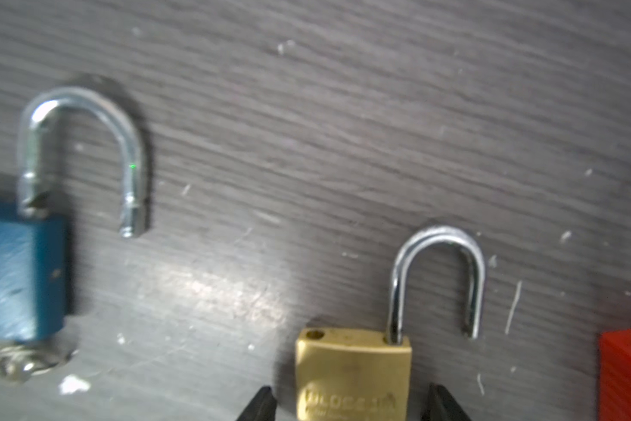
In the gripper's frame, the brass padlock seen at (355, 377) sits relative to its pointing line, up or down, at 14 mm up.
